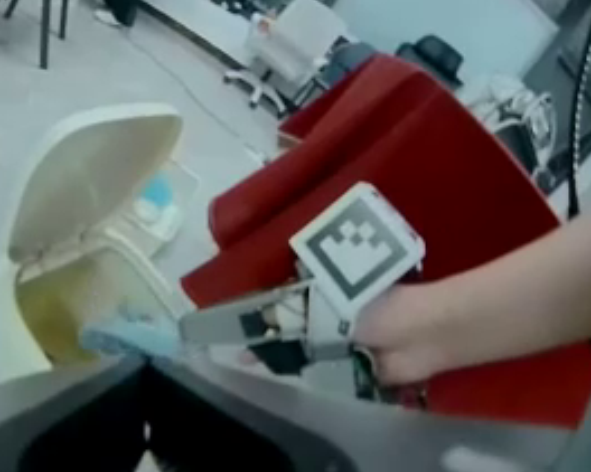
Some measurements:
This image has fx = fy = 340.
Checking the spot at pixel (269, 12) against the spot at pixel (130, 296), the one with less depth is the spot at pixel (130, 296).
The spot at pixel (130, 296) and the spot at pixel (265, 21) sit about 2.58 m from each other.
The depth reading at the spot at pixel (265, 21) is 2.38 m.
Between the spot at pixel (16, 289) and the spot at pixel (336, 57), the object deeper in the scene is the spot at pixel (336, 57).
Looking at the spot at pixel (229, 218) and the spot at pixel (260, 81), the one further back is the spot at pixel (260, 81).
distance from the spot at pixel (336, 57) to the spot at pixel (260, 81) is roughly 0.64 m
